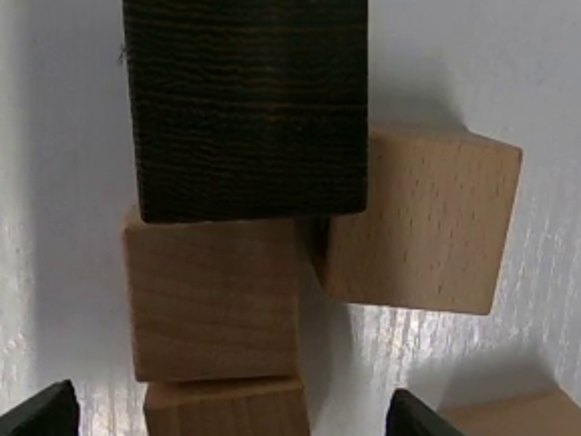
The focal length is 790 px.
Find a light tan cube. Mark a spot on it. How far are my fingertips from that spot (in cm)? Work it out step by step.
Where the fingertips would meet: at (227, 400), depth ≈ 14.9 cm
Light tan cube: at (425, 246), depth ≈ 13.4 cm
Forward = object depth - fingertip depth = 13.4 - 14.9 = -1.5 cm
Right of the fingertips ≈ 3.4 cm
Down from the fingertips ≈ -2.8 cm
Distance = √(forward² + right² + down²) = √((-1.5)² + 3.4² + (-2.8)²) = 4.7 cm
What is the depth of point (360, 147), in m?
0.10
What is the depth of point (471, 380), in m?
0.17
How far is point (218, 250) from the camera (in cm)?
13.1
